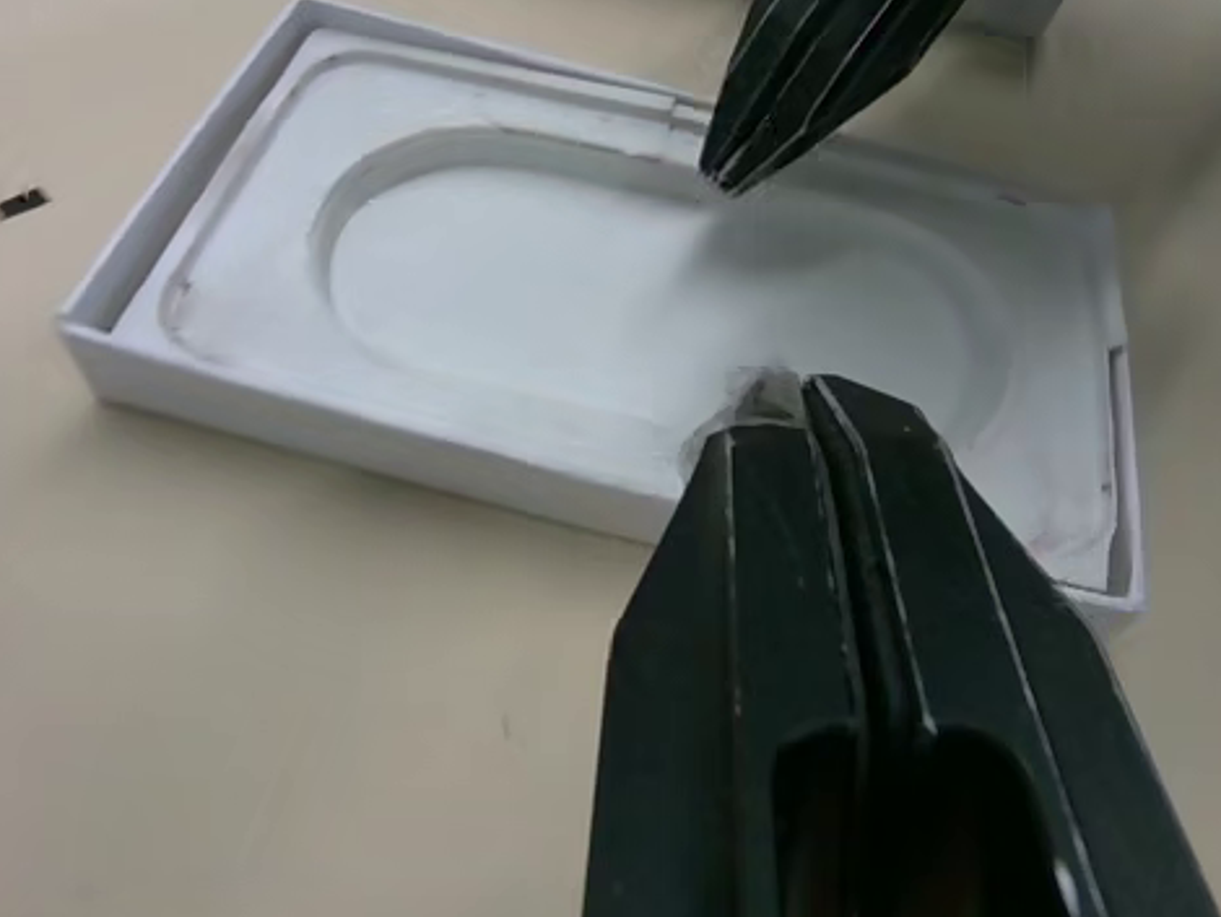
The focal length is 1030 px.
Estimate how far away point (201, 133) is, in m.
0.193
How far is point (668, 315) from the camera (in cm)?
20.2
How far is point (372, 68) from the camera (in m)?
0.218
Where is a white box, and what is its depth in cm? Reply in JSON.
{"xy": [383, 429], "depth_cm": 17.1}
